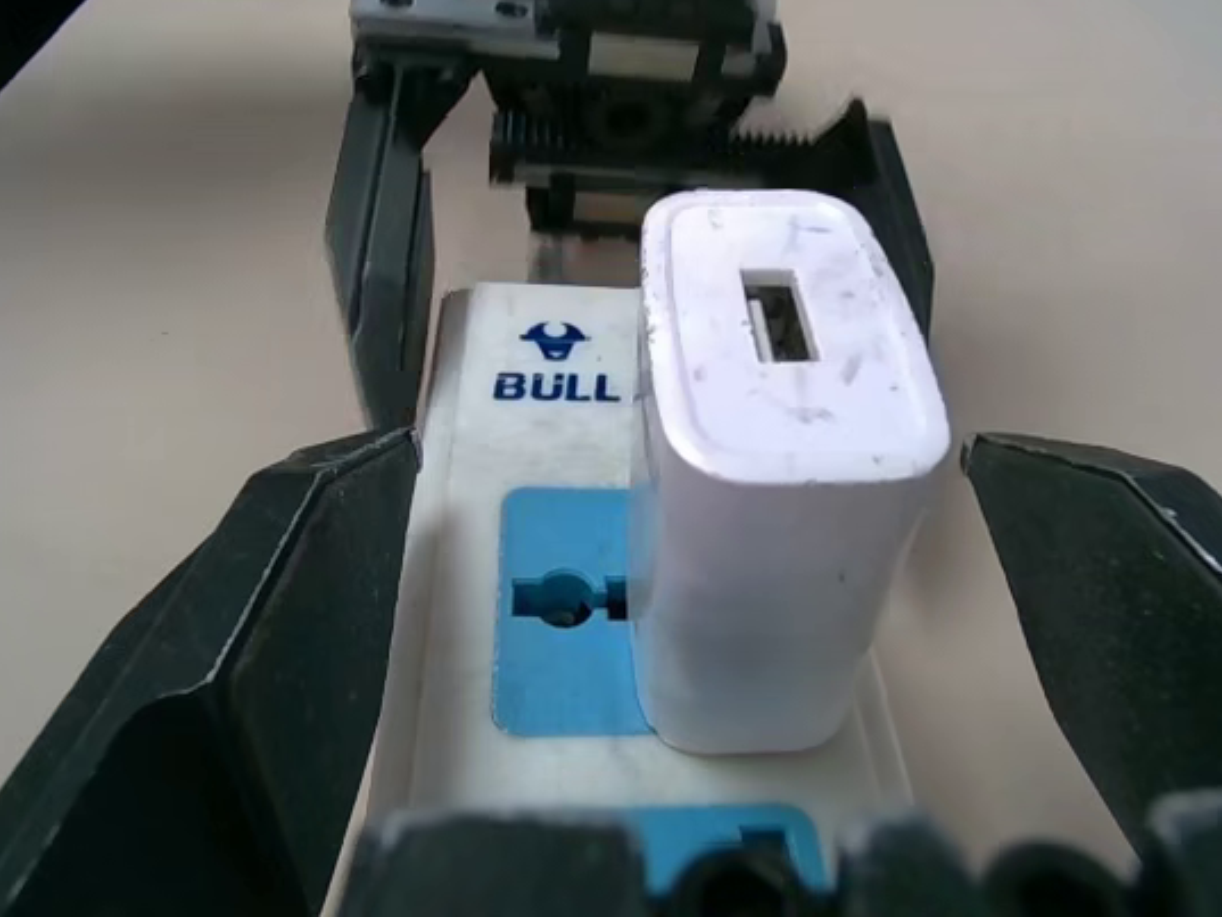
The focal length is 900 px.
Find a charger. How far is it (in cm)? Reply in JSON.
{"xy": [783, 440], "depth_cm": 7.9}
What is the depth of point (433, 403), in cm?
13.6
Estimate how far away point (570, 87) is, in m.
0.157
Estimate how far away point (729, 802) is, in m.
0.093
